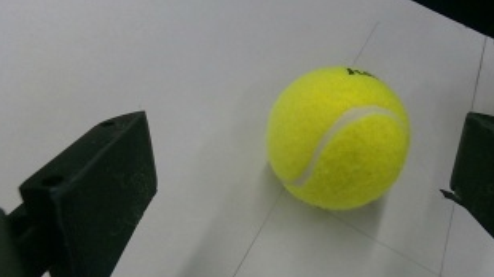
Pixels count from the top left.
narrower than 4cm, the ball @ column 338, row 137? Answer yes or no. No
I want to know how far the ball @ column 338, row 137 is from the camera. The range from the camera to the ball @ column 338, row 137 is 134mm.
